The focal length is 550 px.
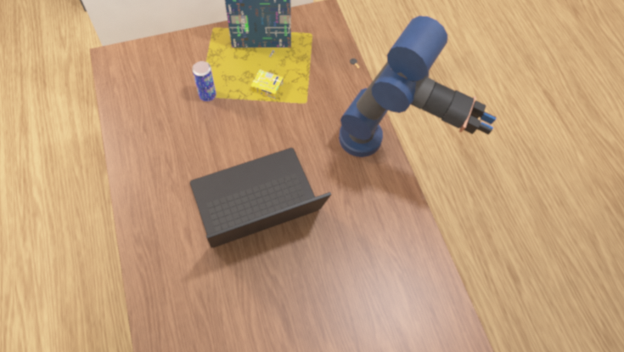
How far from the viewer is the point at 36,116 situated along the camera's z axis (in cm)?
264.9

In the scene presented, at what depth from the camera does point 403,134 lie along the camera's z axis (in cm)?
264.9

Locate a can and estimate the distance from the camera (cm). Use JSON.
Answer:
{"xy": [204, 81], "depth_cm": 161.2}

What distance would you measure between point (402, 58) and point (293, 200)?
1.740 ft

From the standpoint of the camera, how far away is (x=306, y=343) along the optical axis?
1369 mm

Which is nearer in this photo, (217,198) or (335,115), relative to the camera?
(217,198)

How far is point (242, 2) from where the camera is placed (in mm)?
1636

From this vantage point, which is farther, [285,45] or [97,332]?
[97,332]

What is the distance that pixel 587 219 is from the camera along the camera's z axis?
2.461 metres

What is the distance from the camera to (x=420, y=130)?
8.736 feet

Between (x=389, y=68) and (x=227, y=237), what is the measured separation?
1.877 ft

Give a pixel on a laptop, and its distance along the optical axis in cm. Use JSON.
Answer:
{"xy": [254, 196], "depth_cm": 154.0}

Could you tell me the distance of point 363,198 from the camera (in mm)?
1560

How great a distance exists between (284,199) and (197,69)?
0.455 metres

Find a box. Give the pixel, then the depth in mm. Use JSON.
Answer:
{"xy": [267, 84], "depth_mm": 1708}

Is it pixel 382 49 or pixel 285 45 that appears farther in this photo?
pixel 382 49

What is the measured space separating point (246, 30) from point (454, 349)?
3.625 feet

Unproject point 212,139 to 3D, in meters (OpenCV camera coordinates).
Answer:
(-0.295, -0.110, 1.641)

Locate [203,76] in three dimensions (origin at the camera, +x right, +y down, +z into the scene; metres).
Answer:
(-0.314, -0.286, 1.595)

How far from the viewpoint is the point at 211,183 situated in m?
1.558
